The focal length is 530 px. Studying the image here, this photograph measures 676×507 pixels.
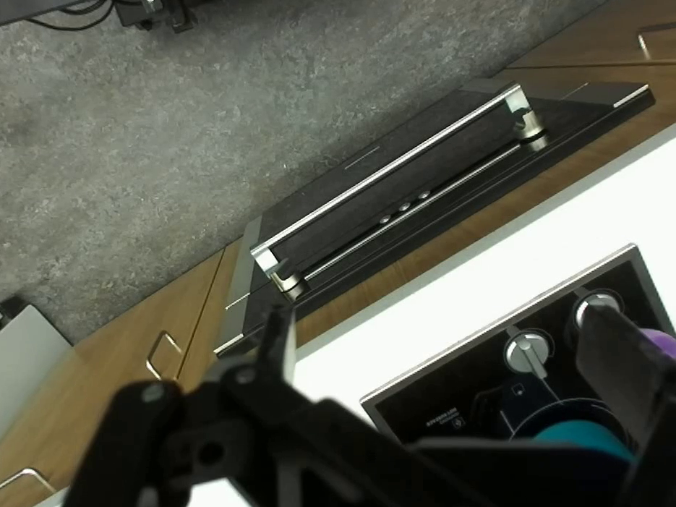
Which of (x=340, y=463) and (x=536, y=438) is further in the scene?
(x=536, y=438)

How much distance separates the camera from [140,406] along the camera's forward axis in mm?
102

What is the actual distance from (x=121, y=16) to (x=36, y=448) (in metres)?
0.856

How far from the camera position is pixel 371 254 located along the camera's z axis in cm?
63.9

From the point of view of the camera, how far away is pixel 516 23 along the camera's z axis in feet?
4.015

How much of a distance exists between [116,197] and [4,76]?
359 mm

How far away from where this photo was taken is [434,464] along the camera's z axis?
0.265 feet

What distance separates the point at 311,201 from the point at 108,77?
0.679 metres

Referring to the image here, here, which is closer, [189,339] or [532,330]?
[532,330]

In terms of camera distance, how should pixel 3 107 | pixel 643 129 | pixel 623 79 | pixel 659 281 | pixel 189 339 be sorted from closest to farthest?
pixel 659 281 < pixel 643 129 < pixel 623 79 < pixel 189 339 < pixel 3 107

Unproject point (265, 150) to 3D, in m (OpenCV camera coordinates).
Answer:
(-0.177, -0.251, 1.294)

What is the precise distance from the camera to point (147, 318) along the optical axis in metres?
1.130

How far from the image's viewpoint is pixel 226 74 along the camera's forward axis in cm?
123.2

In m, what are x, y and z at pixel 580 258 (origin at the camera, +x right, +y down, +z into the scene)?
(0.222, 0.005, 0.487)

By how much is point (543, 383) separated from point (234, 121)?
975 millimetres

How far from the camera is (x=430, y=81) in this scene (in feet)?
4.128

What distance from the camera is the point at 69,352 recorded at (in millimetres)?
1379

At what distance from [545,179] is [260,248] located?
397mm

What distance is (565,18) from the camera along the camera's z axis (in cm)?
122.3

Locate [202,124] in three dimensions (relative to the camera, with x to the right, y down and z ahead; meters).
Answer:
(-0.326, -0.309, 1.268)

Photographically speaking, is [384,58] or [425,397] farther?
[384,58]

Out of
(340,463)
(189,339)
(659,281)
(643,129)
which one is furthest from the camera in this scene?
(189,339)

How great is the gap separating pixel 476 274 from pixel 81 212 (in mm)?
1149
